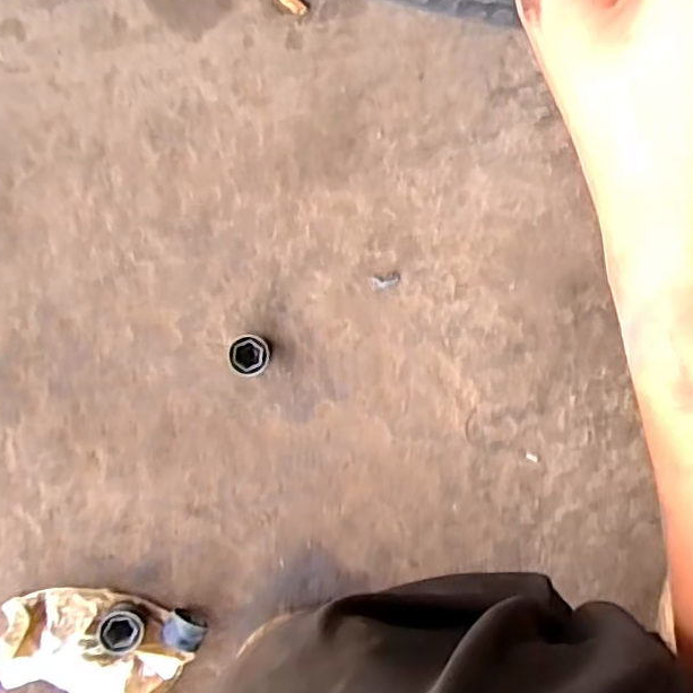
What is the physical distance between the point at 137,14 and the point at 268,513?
0.378 m

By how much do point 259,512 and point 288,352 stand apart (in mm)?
124

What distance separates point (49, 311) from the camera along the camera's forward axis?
1.609ft

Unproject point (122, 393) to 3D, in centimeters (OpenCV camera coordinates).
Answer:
(-16.1, 3.4, 49.9)

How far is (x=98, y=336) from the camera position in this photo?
0.495 meters

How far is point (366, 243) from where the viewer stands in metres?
0.515

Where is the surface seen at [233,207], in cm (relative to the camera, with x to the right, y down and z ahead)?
(-8.3, -10.4, 50.3)

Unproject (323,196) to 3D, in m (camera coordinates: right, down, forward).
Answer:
(-0.016, -0.115, 0.512)

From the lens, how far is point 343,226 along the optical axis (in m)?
0.514

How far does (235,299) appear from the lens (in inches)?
19.84

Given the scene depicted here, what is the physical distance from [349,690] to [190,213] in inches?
16.12

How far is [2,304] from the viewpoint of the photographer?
0.493 metres

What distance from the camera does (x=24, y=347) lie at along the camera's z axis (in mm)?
487

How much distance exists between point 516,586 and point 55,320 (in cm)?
36.9

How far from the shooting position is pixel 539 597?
273mm

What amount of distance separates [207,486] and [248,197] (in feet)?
0.717

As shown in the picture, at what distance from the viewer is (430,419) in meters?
0.526

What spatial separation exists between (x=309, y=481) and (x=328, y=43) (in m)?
0.333
